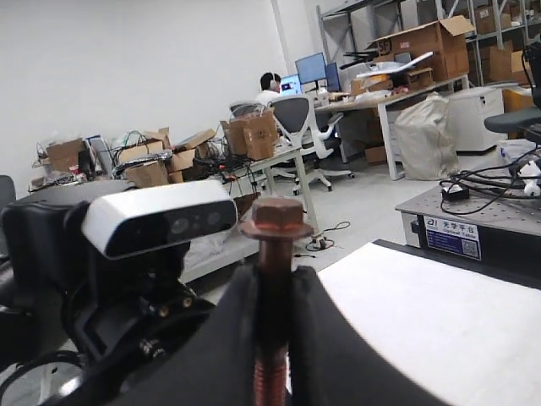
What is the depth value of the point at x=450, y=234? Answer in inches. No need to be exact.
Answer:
32 in
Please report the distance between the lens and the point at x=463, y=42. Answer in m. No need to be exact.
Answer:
4.13 m
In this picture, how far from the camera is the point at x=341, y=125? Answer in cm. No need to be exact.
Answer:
477 cm
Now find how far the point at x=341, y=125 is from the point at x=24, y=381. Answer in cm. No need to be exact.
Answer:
375 cm
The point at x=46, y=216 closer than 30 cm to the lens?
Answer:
Yep
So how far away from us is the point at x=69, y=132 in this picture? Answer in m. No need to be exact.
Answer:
3.97 m
